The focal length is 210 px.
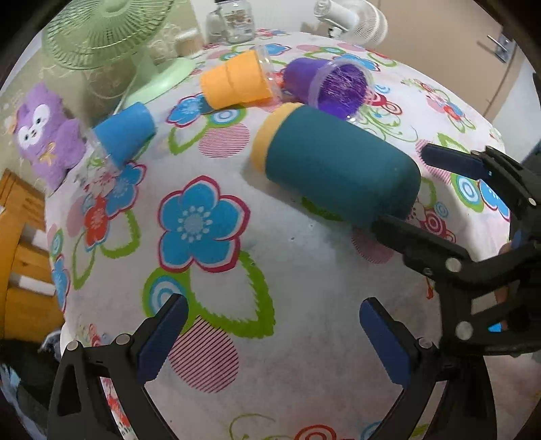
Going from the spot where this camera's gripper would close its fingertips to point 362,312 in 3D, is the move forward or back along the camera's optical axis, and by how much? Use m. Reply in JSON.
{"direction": "back", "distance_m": 0.025}

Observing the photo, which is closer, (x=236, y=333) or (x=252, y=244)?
(x=236, y=333)

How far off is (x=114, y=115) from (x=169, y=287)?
0.722 ft

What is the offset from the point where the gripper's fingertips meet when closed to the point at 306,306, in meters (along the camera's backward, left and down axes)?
(-0.005, -0.024, 0.014)

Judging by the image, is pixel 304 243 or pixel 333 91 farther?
pixel 333 91

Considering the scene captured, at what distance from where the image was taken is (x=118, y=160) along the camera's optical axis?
0.601 ft

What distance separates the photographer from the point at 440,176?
0.157 metres

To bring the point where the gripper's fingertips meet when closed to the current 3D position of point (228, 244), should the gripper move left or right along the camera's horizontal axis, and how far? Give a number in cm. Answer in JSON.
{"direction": "left", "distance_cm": 3.3}

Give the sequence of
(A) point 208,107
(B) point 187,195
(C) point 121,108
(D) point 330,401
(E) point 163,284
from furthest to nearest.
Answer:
(C) point 121,108 > (A) point 208,107 > (B) point 187,195 > (E) point 163,284 > (D) point 330,401

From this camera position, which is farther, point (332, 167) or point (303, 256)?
point (303, 256)

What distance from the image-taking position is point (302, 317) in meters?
0.133

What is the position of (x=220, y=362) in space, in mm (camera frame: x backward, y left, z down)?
(-126, 37, 91)

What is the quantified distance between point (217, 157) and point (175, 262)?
10.7 cm

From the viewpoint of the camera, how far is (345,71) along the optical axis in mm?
157

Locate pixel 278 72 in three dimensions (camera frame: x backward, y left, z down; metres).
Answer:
(-0.242, -0.009, -0.247)

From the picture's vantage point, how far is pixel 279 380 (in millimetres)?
119

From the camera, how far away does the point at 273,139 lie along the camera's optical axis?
122mm

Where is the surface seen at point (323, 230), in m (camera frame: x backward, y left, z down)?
(-0.152, -0.038, -0.004)

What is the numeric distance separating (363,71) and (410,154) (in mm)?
97

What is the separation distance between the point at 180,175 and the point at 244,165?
0.068 m

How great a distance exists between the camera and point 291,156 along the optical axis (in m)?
0.121

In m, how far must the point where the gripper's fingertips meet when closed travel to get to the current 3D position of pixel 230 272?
0.036

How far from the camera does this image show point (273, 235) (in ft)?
0.509

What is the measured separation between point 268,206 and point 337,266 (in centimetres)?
7.0

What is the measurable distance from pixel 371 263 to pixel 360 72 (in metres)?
0.178

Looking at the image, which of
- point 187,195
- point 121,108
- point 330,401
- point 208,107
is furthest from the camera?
point 121,108

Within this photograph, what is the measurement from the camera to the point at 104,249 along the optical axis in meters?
0.170
